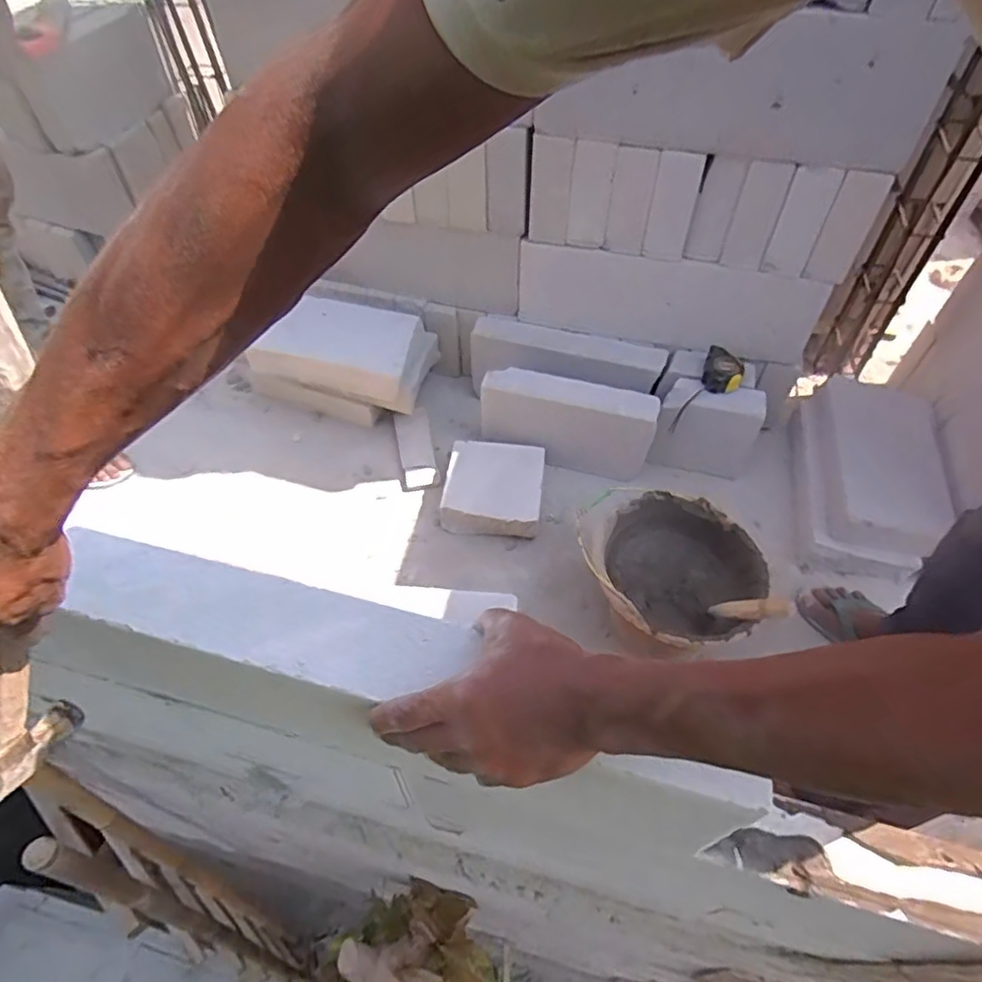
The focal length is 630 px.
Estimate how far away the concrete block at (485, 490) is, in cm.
131.7
